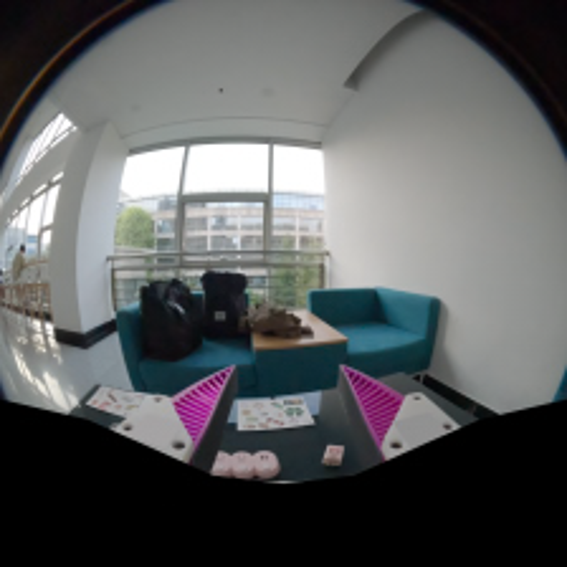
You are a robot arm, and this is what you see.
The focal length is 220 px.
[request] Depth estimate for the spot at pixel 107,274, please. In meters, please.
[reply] 2.53 m.
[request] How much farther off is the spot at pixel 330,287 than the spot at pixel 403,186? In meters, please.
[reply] 1.59 m.
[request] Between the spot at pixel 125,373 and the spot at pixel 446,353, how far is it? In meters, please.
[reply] 2.51 m.
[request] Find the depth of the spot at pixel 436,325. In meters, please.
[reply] 1.18 m.
